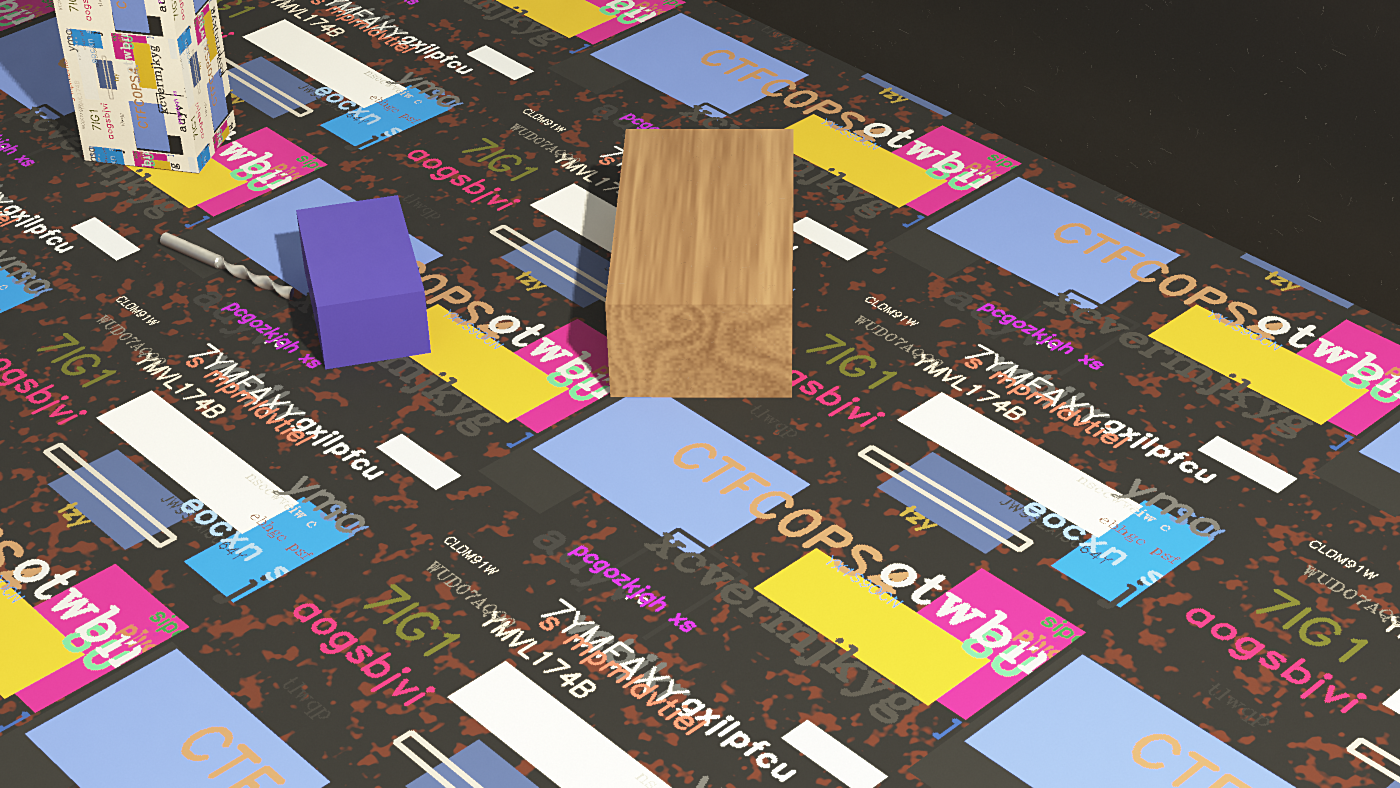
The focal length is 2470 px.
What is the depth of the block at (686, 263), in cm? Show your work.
True span ≈ 6.0 cm
Edge pixels: (610, 263), (792, 263)
Apparent span = 792 - 610 = 182 px
Distance from the camera = focal length · true span / apparent span = 2470 · 6.0 / 182 = 81.4 cm
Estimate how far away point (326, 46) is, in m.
1.019
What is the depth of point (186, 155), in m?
0.934
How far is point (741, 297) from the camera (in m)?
0.797
